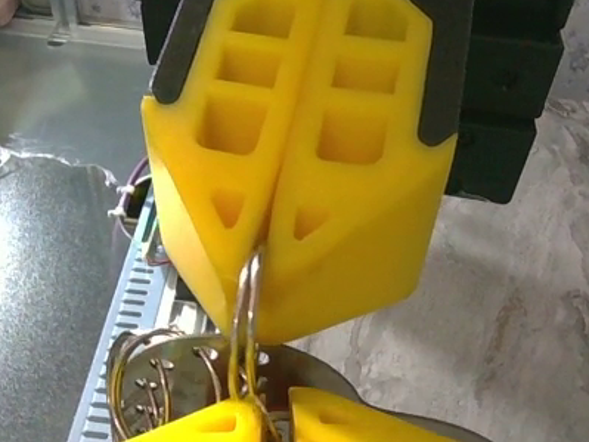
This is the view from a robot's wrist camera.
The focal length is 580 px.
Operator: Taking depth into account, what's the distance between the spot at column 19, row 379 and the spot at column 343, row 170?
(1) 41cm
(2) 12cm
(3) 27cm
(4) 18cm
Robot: 1
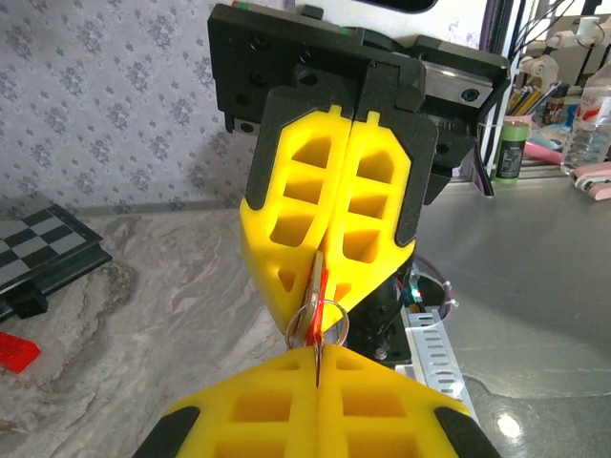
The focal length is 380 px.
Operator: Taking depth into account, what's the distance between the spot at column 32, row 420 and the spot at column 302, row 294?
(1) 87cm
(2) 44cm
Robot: 2
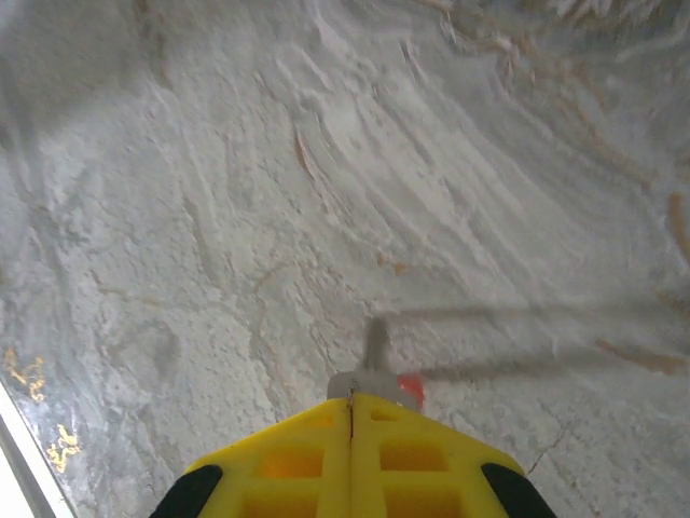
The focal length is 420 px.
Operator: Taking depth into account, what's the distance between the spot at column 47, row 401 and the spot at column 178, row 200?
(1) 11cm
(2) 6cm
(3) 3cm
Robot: 1
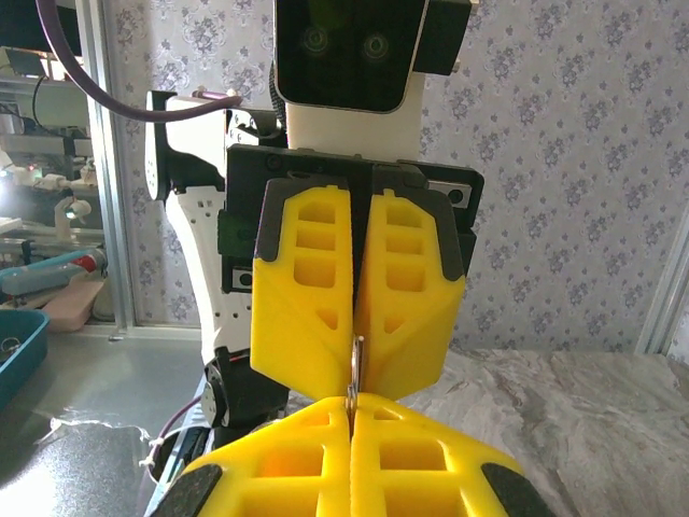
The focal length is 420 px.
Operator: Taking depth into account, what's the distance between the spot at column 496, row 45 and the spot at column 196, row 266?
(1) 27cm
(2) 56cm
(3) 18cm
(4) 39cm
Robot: 2
